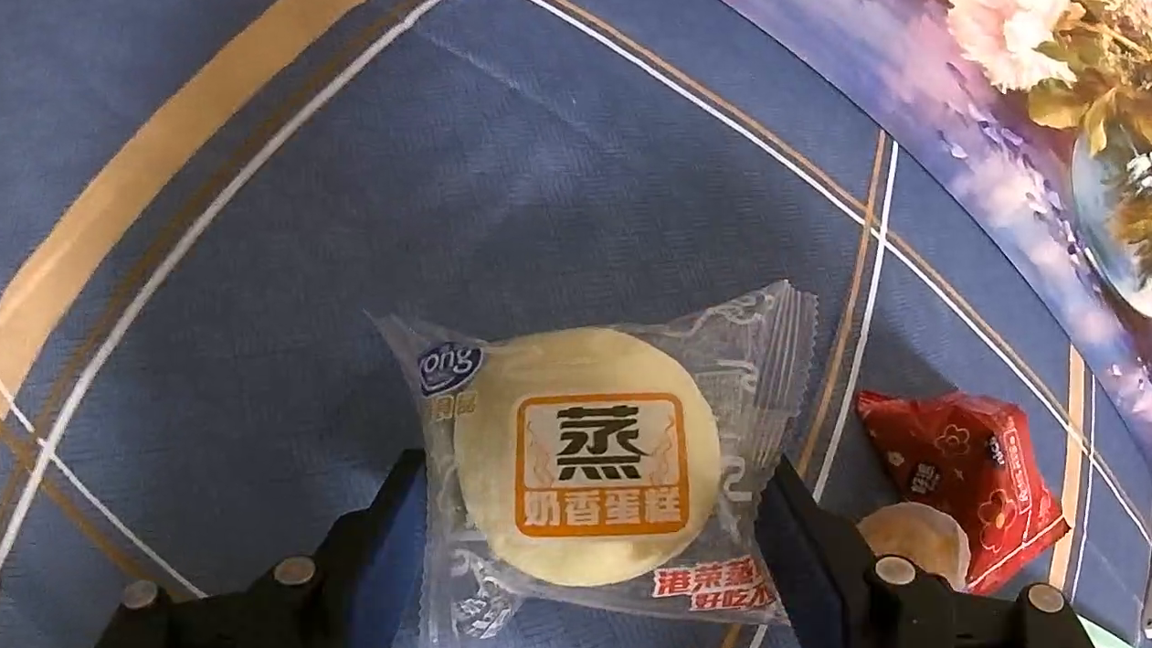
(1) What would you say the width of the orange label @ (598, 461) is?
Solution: 3.0 centimetres
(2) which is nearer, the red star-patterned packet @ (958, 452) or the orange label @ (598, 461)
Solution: The orange label
